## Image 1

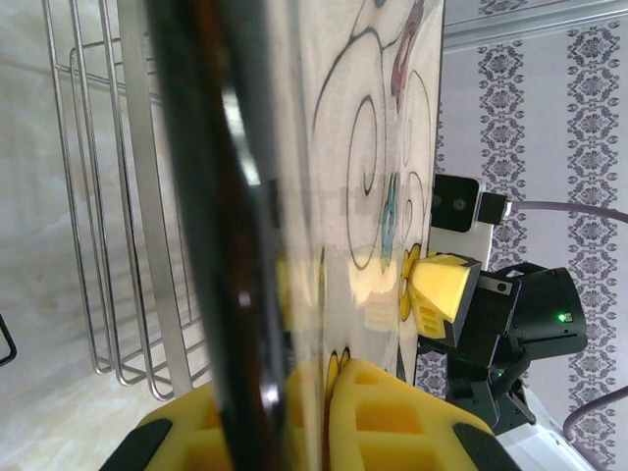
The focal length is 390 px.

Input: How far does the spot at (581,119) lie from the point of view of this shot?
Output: ~63.4 cm
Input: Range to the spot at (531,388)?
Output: ~71.8 cm
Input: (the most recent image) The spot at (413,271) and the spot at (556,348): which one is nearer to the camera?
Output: the spot at (413,271)
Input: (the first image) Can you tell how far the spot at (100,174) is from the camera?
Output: ~28.6 cm
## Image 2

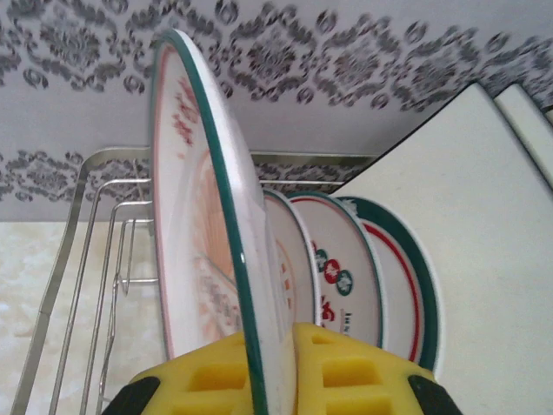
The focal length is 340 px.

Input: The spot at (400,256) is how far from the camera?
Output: ~21.9 cm
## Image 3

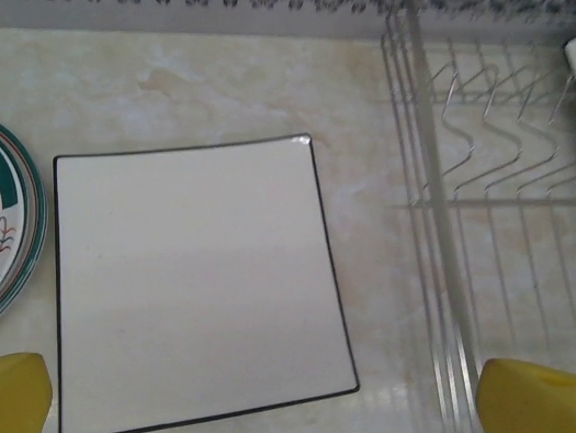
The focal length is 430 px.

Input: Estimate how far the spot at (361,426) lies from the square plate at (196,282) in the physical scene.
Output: ~17.1 cm
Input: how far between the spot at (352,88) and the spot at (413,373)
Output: ~26.5 cm
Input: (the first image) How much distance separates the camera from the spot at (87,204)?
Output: ~27.4 cm
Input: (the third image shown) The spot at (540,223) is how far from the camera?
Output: ~41.9 cm
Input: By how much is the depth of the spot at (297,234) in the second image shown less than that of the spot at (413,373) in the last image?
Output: 16.0 cm
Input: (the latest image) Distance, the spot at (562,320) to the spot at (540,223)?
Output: ~8.9 cm
